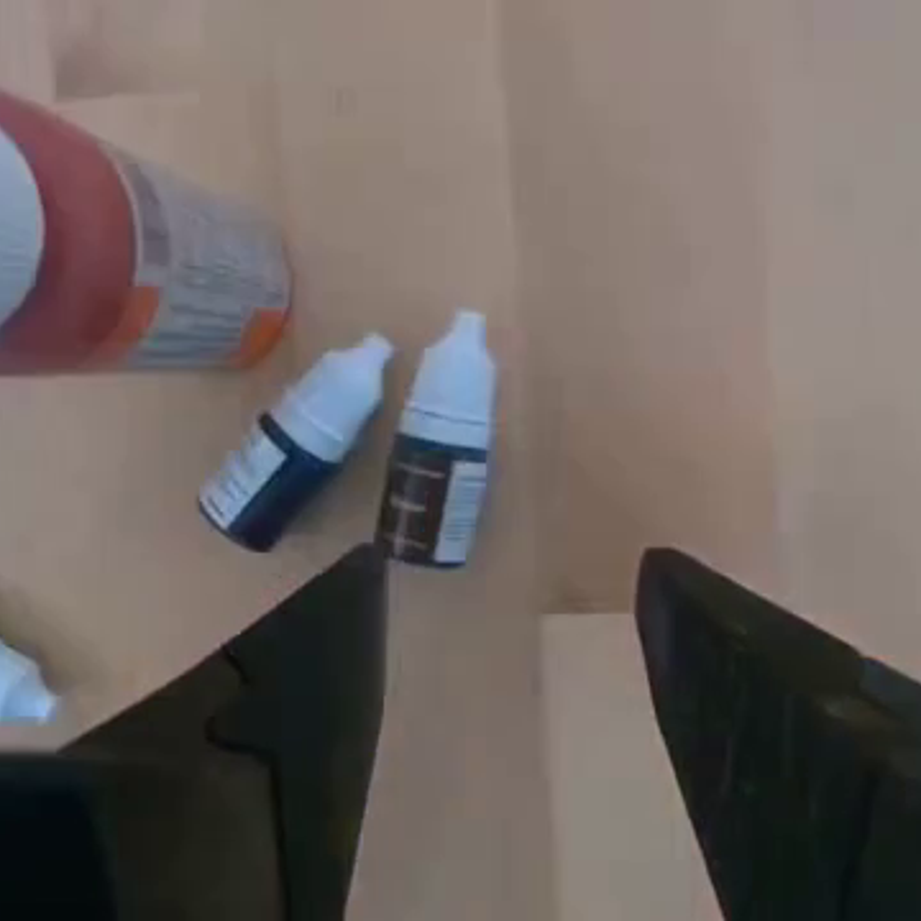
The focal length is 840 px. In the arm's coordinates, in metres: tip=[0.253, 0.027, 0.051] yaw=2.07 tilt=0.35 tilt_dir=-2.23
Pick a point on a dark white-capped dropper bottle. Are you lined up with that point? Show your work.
Dark white-capped dropper bottle: at (441, 443)
Where the gripper would land: (541, 536)
Error right in the image ~ -0.018 m
Error up in the image ~ 0.019 m
Image right, in the arm's axes = (cos(yaw), sin(yaw)) = (cos(2.07), sin(2.07)) = (-0.479, 0.878)
Image up, in the arm's axes = (-sin(yaw), cos(yaw)) = (-0.878, -0.479)
Move = error right * image right + error up * image up = -0.018 * (-0.479, 0.878) + 0.019 * (-0.878, -0.479) = (-0.008, -0.025) m
Target = tip + move = (0.253, 0.027) + (-0.008, -0.025) = (0.245, 0.002) m
Length of the move = sqrt((-0.008)**2 + (-0.025)**2) = 0.026 m
Lined up (within 0.02 m)? 0.026 >= 0.02, so no
